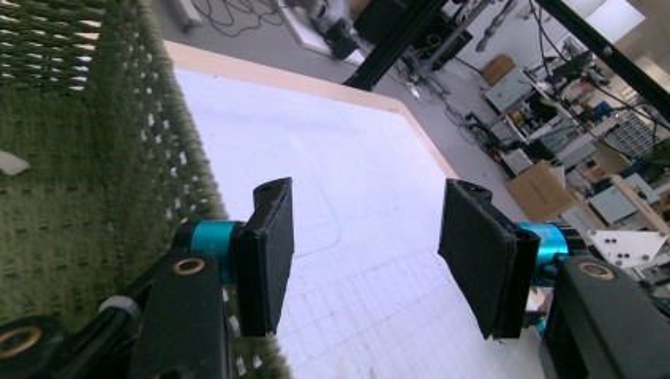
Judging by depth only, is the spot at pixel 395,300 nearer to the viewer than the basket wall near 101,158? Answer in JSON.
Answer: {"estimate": false}
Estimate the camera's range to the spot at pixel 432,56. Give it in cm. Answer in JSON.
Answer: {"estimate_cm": 358.7}
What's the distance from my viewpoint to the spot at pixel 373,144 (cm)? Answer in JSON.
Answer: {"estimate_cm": 52.1}
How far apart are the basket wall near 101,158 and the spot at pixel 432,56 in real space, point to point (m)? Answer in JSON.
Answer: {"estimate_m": 3.810}
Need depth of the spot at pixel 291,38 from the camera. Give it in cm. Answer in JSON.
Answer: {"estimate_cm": 214.9}
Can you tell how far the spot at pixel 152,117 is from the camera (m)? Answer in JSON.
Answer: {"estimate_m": 0.170}
